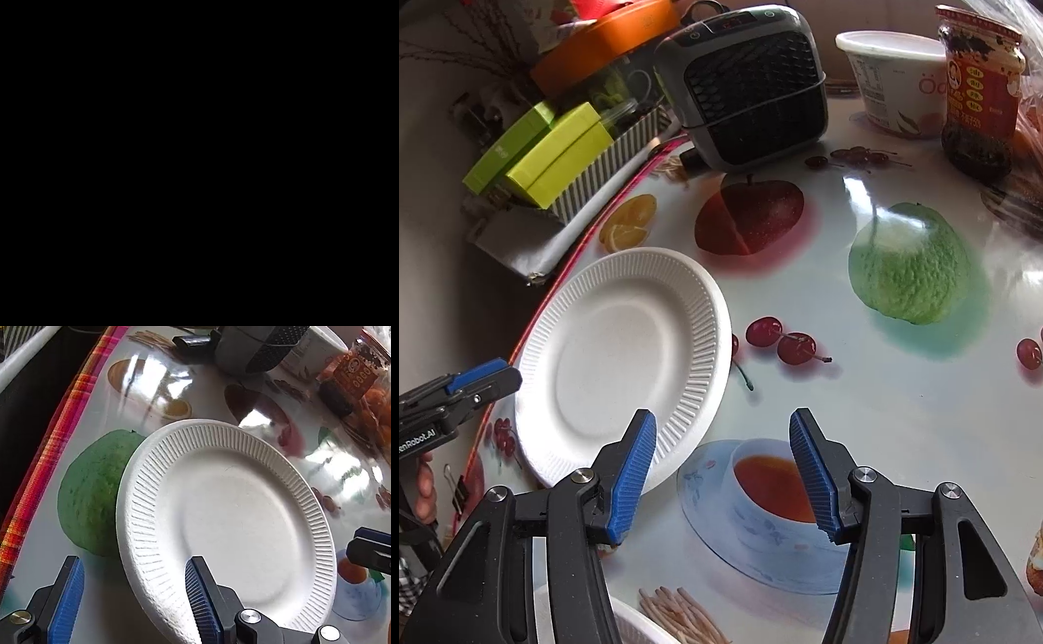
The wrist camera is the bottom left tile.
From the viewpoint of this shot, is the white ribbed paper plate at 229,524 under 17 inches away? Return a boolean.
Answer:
true
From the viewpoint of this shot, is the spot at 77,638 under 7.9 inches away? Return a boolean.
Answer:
true
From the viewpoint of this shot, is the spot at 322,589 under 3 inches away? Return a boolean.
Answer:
false
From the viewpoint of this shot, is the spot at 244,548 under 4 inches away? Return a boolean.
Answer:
false
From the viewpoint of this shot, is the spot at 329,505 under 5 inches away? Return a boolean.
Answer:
false
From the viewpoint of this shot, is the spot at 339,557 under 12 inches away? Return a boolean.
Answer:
true
